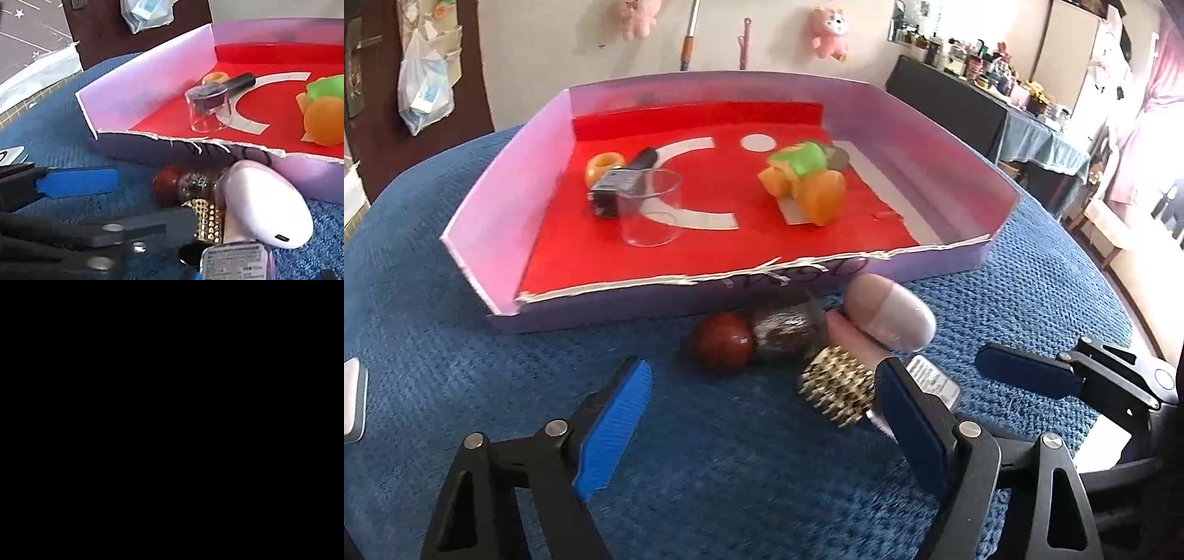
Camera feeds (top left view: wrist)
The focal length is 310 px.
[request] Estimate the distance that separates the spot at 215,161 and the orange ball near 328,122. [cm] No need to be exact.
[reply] That's roughly 9 cm.
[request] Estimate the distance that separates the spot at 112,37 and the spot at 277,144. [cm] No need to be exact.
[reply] That's roughly 99 cm.
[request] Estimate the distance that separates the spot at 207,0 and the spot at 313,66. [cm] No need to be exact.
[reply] That's roughly 131 cm.
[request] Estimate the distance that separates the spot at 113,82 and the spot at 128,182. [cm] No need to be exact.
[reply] That's roughly 11 cm.
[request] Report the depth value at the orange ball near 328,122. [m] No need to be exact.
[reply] 0.20 m from the camera.
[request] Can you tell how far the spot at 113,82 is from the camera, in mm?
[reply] That's 307 mm.
